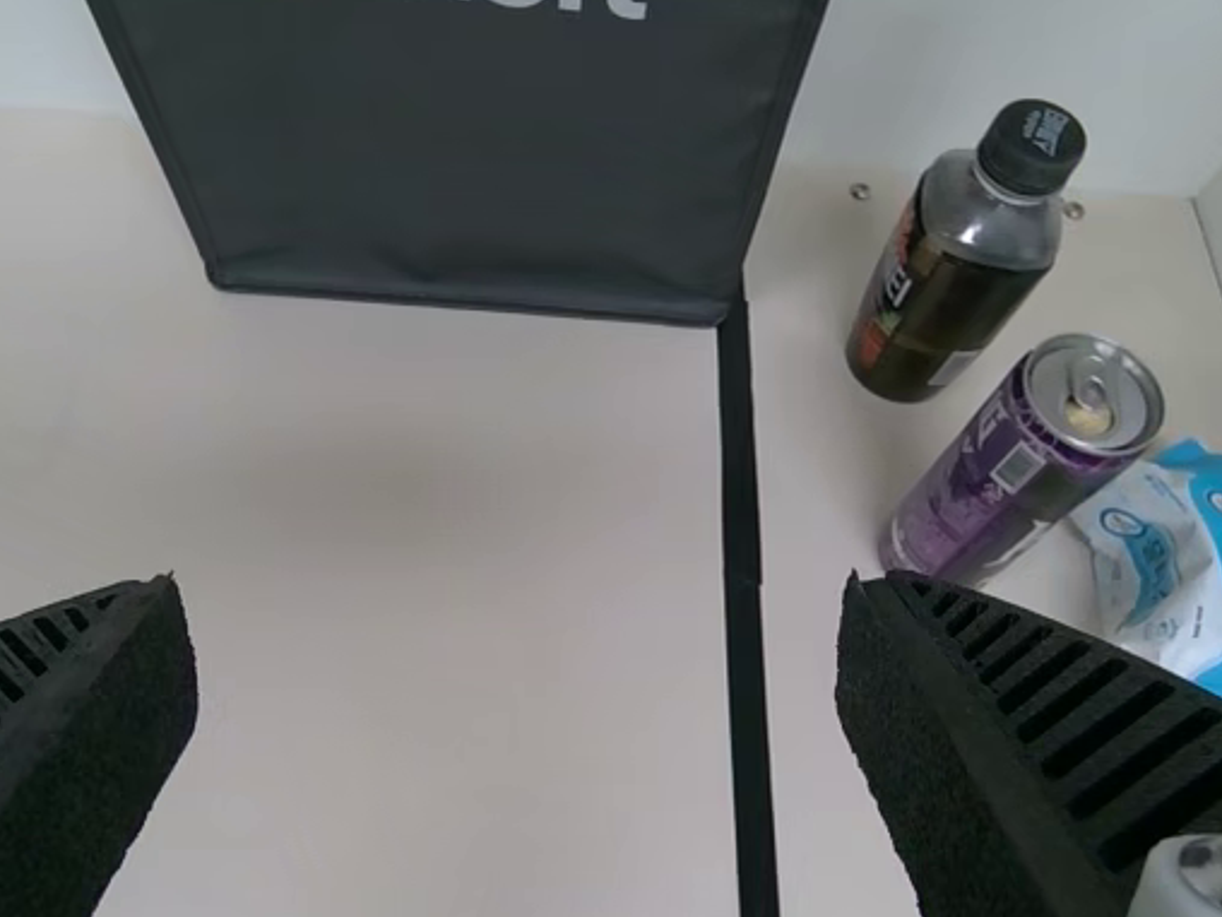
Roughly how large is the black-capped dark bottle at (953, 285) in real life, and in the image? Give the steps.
True span ≈ 16.3 cm
Endpoints: (897, 398), (1046, 101)
Span in pixels = √((1046 − 897)² + (398 − 101)²) = 332 px
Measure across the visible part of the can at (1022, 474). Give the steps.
True span ≈ 5.1 cm
Endpoints: (969, 421), (1061, 513)
Span in pixels = √((1061 − 969)² + (513 − 421)²) = 130 px
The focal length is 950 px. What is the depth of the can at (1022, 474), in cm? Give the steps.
Depth = focal length × true span ÷ span in pixels = 950 × 5.1 ÷ 130 = 37.3 cm
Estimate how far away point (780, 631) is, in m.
0.466
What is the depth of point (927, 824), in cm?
8.9
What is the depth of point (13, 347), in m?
0.503
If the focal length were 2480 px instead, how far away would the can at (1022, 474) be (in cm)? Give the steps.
Depth = focal length × true span ÷ span in pixels = 2480 × 5.1 ÷ 130 = 97.3 cm
